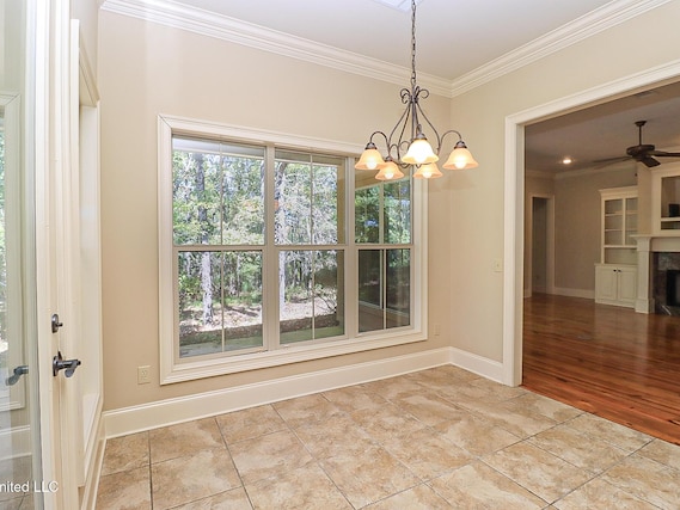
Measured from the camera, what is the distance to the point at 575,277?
8.35 metres

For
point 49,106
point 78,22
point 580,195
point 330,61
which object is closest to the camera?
point 49,106

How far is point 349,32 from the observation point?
2.81m

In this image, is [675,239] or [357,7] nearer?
[357,7]

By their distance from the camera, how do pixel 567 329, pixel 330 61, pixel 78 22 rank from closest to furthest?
1. pixel 78 22
2. pixel 330 61
3. pixel 567 329

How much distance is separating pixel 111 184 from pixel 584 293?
9306mm

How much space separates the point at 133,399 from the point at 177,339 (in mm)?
469

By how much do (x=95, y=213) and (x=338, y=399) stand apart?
2225mm

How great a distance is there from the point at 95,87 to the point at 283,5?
1356mm

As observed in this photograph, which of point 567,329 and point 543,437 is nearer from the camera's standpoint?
point 543,437

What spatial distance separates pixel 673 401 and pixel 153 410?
404 centimetres

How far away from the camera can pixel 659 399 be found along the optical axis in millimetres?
2966

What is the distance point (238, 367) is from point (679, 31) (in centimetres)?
373

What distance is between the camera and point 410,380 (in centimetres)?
339

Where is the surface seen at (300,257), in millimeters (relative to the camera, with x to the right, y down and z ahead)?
(-345, 22, 3088)

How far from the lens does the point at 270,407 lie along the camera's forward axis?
2.80m

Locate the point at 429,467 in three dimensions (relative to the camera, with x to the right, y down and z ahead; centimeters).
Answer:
(52, 123, 205)

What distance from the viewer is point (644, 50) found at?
239 cm

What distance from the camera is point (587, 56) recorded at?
2.69 meters

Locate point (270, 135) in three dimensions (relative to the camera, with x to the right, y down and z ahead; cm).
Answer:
(-56, -96, 284)

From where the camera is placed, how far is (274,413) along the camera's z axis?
8.87ft

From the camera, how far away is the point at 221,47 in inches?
105

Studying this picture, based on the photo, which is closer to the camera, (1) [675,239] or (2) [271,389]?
(2) [271,389]
